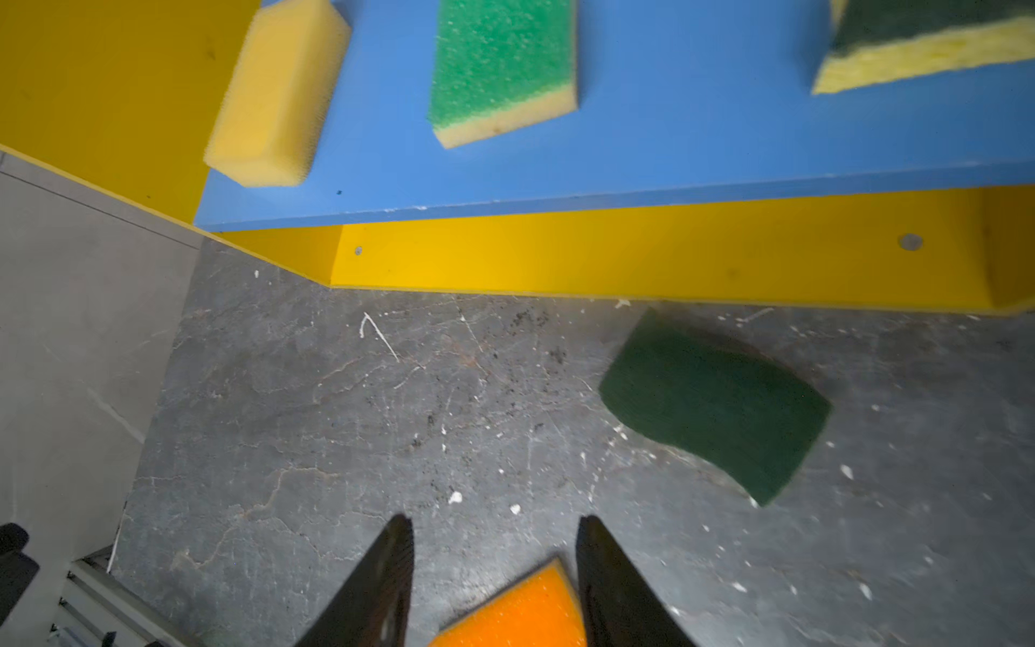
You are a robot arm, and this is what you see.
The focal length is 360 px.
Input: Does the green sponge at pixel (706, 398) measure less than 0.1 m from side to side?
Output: Yes.
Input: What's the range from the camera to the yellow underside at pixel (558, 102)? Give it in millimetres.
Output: Estimated at 156 mm.
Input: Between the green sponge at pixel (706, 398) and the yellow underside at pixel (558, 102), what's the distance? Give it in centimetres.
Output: Estimated: 18.0 cm.
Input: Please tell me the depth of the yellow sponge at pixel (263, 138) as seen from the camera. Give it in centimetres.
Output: Around 21.3 cm.
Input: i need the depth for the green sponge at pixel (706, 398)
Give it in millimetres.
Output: Maybe 222 mm.
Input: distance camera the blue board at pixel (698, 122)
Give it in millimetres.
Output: Maybe 140 mm.
